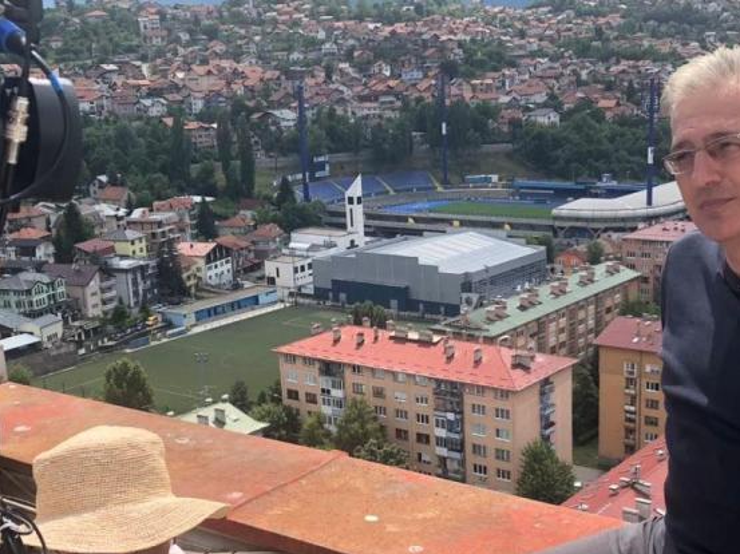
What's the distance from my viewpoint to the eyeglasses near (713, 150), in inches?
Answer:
91.8 in
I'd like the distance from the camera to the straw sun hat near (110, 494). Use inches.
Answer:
90.1 in
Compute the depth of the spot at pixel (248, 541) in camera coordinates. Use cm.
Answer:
247.8 cm
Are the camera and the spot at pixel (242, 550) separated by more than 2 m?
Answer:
yes
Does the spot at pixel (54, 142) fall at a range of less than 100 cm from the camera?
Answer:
no
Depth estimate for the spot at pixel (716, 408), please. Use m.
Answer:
2.317 m
